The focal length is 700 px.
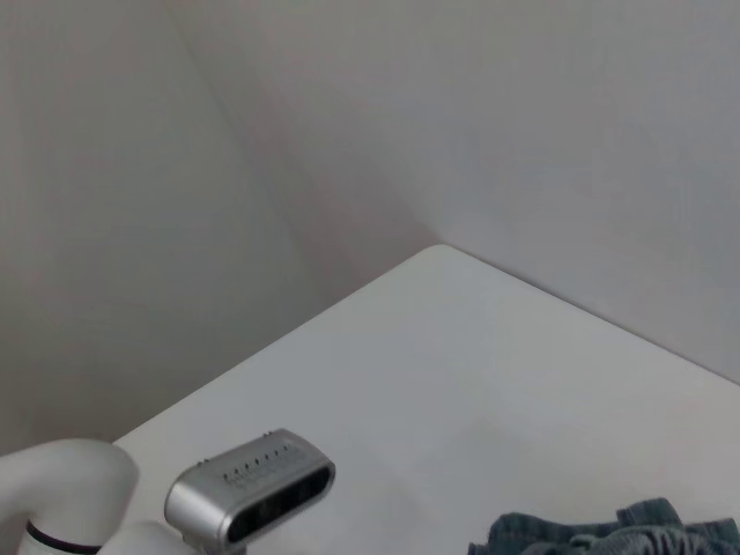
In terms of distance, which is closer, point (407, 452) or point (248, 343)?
point (407, 452)

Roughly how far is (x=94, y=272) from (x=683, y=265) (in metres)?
1.212

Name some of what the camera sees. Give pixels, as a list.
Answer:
- housing (249, 485)

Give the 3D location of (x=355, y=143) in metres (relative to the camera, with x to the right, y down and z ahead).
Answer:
(-0.030, -0.184, 0.949)

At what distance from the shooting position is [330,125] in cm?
98.4

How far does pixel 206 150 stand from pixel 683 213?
1.127 metres

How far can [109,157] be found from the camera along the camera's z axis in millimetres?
1358

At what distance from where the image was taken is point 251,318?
1.650m

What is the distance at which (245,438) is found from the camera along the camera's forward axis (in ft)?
2.453

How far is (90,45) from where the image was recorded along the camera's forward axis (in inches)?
49.94

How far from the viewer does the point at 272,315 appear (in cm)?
166.9

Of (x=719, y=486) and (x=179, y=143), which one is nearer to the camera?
(x=719, y=486)

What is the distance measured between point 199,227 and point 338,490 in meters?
0.987

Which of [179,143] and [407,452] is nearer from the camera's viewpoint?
[407,452]

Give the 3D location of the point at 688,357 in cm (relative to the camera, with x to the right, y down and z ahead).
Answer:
(26.3, 6.7, 59.9)

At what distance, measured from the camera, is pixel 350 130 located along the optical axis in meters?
0.936

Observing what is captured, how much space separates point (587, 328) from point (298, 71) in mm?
536

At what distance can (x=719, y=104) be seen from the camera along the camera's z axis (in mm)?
414
